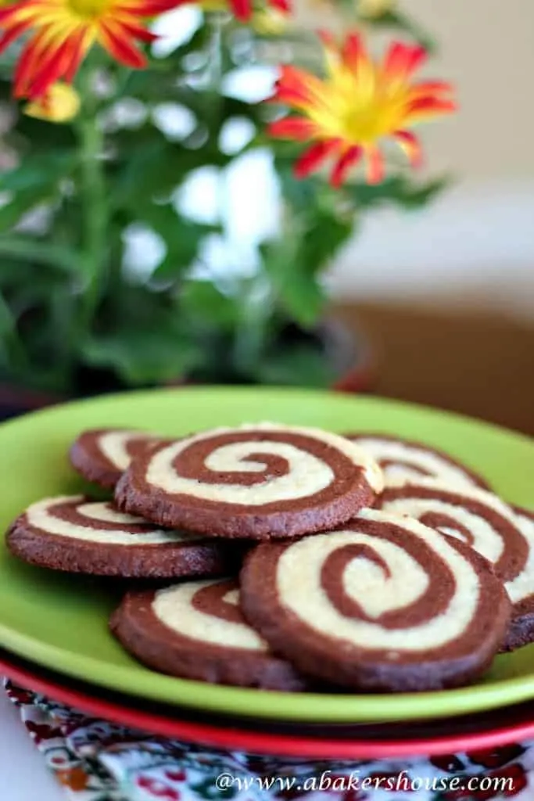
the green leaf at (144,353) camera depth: 23.8 inches
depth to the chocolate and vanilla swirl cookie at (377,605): 16.9 inches
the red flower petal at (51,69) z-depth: 19.9 inches
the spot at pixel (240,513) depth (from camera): 17.6 inches
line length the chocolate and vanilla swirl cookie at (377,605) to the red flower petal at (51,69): 7.8 inches
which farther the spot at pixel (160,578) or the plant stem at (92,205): The plant stem at (92,205)
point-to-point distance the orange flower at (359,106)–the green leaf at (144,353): 4.7 inches
